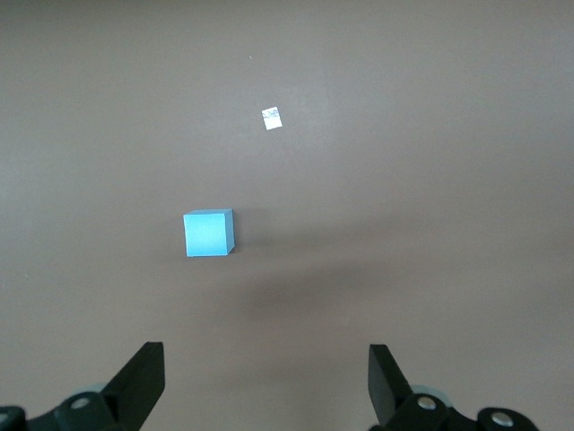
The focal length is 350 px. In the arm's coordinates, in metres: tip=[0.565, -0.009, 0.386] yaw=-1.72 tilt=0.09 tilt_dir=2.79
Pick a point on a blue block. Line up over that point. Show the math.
Blue block: pixel (207, 235)
Spot straight below the gripper: (287, 215)
Gap right in the image ≈ -0.113 m
Gap up in the image ≈ -0.016 m
Image right, in the arm's axes = (cos(yaw), sin(yaw)) = (cos(-1.72), sin(-1.72)) = (-0.149, -0.989)
Image up, in the arm's axes = (-sin(yaw), cos(yaw)) = (0.989, -0.149)
Move = gap right * image right + gap up * image up = -0.113 * (-0.149, -0.989) + (-0.016) * (0.989, -0.149) = (0.001, 0.114) m
Target = tip + move = (0.565, -0.009) + (0.001, 0.114) = (0.566, 0.105) m
Length of the move = sqrt(0.001^2 + 0.114^2) = 0.114 m
Lined up before moving (within 0.02 m)? 0.114 >= 0.02, so no
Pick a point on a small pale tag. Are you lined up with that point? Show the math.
Small pale tag: pixel (271, 118)
Spot straight below the gripper: (287, 215)
Gap right in the image ≈ -0.022 m
Gap up in the image ≈ 0.149 m
Image right, in the arm's axes = (cos(yaw), sin(yaw)) = (cos(-1.72), sin(-1.72)) = (-0.149, -0.989)
Image up, in the arm's axes = (-sin(yaw), cos(yaw)) = (0.989, -0.149)
Move = gap right * image right + gap up * image up = -0.022 * (-0.149, -0.989) + 0.149 * (0.989, -0.149) = (0.151, 0.000) m
Target = tip + move = (0.565, -0.009) + (0.151, 0.000) = (0.716, -0.009) m
Length of the move = sqrt(0.151^2 + 0.000^2) = 0.151 m
Lined up (within 0.02 m)? 0.151 >= 0.02, so no
